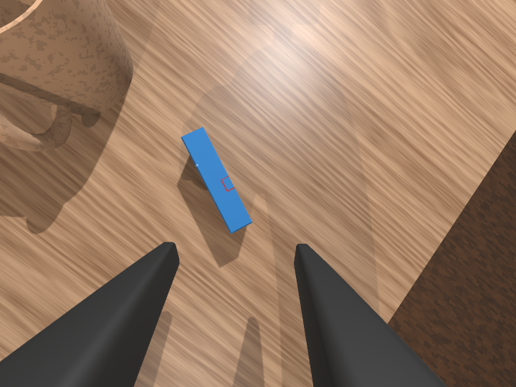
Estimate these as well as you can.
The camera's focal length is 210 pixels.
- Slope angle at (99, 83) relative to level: 83 degrees
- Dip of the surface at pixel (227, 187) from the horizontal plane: 1 degree
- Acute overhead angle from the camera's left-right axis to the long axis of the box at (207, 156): 62 degrees
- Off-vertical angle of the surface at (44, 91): 5 degrees
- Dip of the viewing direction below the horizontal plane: 83 degrees
